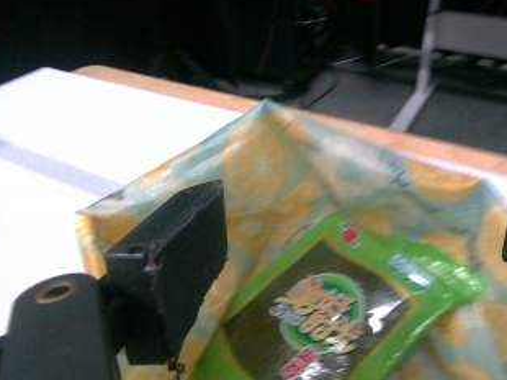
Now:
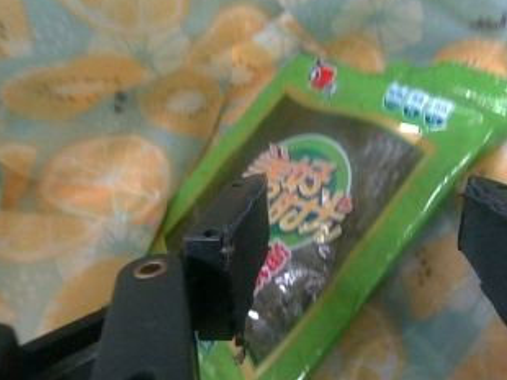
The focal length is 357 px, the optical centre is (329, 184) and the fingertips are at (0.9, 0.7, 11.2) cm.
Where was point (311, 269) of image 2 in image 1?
[331, 370]
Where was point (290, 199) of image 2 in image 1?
[319, 317]
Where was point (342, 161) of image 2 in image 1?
[358, 298]
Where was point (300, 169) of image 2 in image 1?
[328, 297]
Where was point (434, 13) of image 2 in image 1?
[425, 217]
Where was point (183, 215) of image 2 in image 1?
[237, 313]
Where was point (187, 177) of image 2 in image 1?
[244, 282]
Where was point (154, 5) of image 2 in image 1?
[265, 185]
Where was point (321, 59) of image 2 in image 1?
[351, 221]
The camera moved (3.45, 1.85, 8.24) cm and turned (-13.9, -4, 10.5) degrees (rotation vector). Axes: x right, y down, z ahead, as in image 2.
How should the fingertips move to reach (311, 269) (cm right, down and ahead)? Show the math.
Same point in image 1: (331, 370)
Lens distortion: small
Without the rotation = (331, 370) rotated by (13.9, 4, -10.5) degrees = (378, 266)
Shift in x = 378 - 311 = 67 px
Pixels from centre = 378 - 329 = 49 px
Depth = (focal length · move right - pixels from centre · move ahead) / shift = (357 · 3.45 - 49 · 8.24) / 67 = (1231.65 - 403.76) / 67 = 827.89 / 67 = 12.4 cm
Right of the camera = (x - centre x) · depth / focal length = (311 - 329) · 12.4 / 357 = -0.6 cm
Down from the camera = (y - centre y) · depth / focal length = (269 - 184) · 12.4 / 357 = 3.0 cm
Offset = (right, down, depth) - fingertips = (-0.6, 3.0, 12.4) - (0.9, 0.7, 11.2) = (-1.5, 2.3, 1.2) cm
Is that point where the fingertips would close? no
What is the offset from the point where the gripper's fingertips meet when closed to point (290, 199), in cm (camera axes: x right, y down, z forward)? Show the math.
Same point in image 1: (319, 317)
Lens distortion: small
Without the rotation = (319, 317) rotated by (13.9, 4, -10.5) degrees = (359, 223)
Shift in x = 359 - 290 = 69 px
Pixels from centre = 359 - 329 = 30 px
Depth = (focal length · move right - pixels from centre · move ahead) / shift = (357 · 3.45 - 30 · 8.24) / 69 = (1231.65 - 247.2) / 69 = 984.45 / 69 = 14.3 cm
Right of the camera = (x - centre x) · depth / focal length = (290 - 329) · 14.3 / 357 = -1.6 cm
Down from the camera = (y - centre y) · depth / focal length = (199 - 184) · 14.3 / 357 = 0.6 cm
Offset = (right, down, depth) - fingertips = (-1.6, 0.6, 14.3) - (0.9, 0.7, 11.2) = (-2.5, -0.1, 3.1) cm
Is that point where the fingertips would close? no
